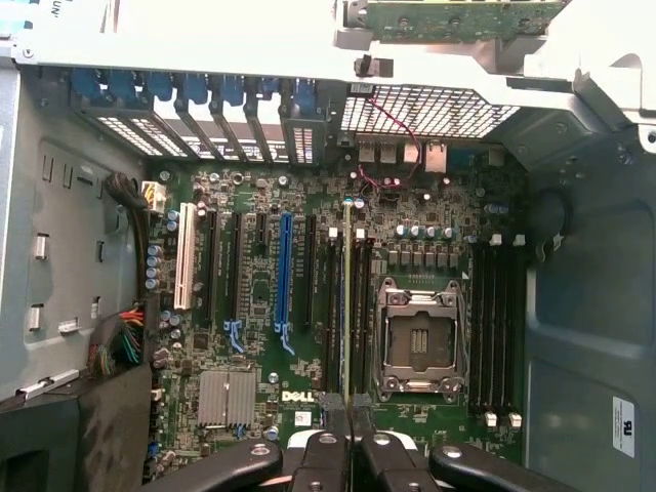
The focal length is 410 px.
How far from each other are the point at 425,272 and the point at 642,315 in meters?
0.15

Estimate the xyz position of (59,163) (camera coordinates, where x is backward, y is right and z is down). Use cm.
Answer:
(-23.2, -15.5, -5.1)

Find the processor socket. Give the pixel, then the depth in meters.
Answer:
(418,343), 0.342 meters

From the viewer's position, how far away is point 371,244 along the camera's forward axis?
0.34 meters

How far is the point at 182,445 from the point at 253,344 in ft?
0.33

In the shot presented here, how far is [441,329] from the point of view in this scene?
34.4cm

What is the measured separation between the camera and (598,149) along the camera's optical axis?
0.24 m

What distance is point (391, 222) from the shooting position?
0.35m

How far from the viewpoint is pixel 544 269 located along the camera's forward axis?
33.0 centimetres

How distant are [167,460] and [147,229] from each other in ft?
0.63

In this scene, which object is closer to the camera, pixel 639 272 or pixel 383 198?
pixel 639 272

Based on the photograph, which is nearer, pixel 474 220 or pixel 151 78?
pixel 151 78

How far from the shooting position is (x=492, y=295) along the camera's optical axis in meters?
0.35

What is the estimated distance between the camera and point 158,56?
0.20 metres

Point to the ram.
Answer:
(346,297)

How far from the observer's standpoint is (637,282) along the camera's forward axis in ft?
0.76

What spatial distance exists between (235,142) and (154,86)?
2.98 inches

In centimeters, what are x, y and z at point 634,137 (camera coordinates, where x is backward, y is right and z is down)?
(-21.0, 16.2, -5.9)

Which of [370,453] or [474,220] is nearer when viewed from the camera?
[370,453]
